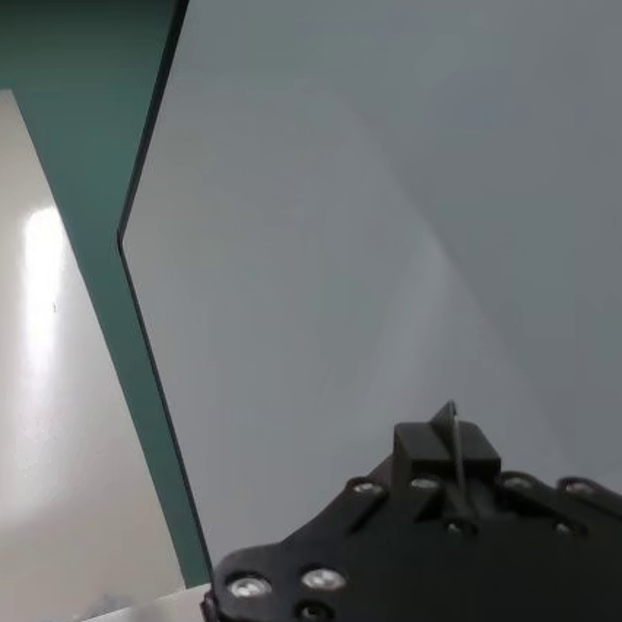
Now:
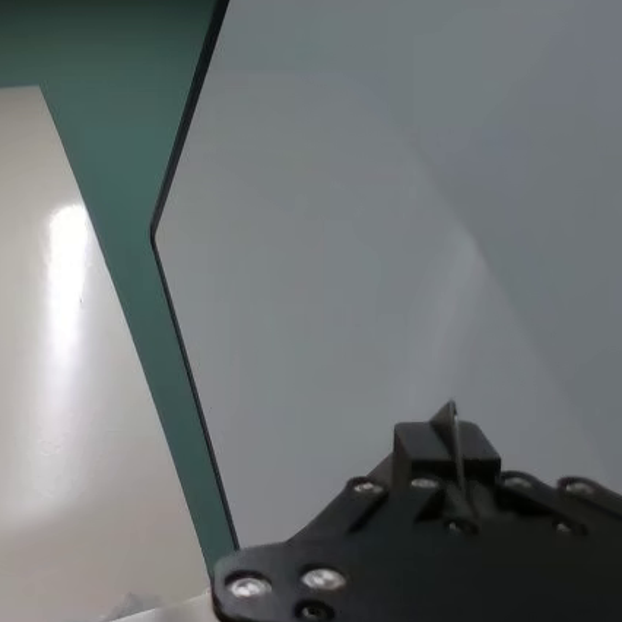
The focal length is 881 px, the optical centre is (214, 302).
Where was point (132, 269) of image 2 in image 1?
[106, 272]
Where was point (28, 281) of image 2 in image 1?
[1, 285]
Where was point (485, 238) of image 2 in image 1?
[424, 245]
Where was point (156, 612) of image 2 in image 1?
[129, 611]
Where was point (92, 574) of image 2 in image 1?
[67, 576]
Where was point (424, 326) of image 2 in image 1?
[372, 329]
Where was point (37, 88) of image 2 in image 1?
[9, 92]
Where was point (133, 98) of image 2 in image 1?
[106, 102]
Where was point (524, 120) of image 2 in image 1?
[456, 134]
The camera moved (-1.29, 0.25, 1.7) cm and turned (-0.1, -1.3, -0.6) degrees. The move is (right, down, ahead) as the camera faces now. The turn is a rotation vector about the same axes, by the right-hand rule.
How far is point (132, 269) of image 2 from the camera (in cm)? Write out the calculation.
In image 1: (106, 272)
Lens distortion: small
Corrected for the turn = (106, 272) rotated by (0.1, 1.3, 0.6) degrees = (127, 270)
Parallax in x = 127 - 132 = -5 px, too small to triangulate
Depth by eye ≈ 177.9 cm
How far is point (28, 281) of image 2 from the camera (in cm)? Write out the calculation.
In image 1: (1, 285)
Lens distortion: small
Corrected for the turn = (1, 285) rotated by (0.1, 1.3, 0.6) degrees = (22, 281)
Parallax in x = 22 - 28 = -6 px, too small to triangulate
Depth by eye ≈ 148.6 cm
